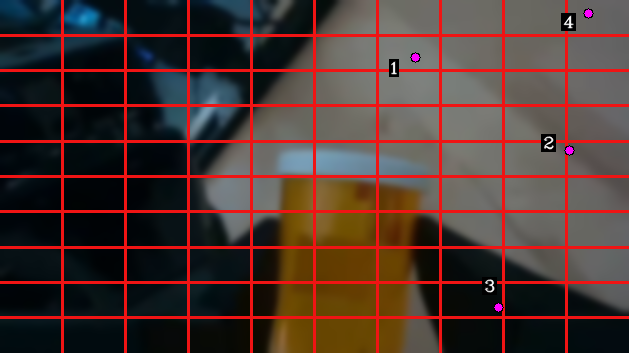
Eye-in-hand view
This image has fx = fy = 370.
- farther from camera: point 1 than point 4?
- Yes.
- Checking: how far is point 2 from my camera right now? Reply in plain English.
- The camera is separated from point 2 by 19.0 centimeters.
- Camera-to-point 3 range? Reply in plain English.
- The scene depth at point 3 is 6.5 centimeters.
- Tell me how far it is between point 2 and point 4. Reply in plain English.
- The distance separating point 2 and point 4 is roughly 8.4 centimeters.
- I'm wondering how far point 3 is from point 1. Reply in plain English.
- Measured in 3D, the distance from point 1 to point 3 is 26.9 centimeters.
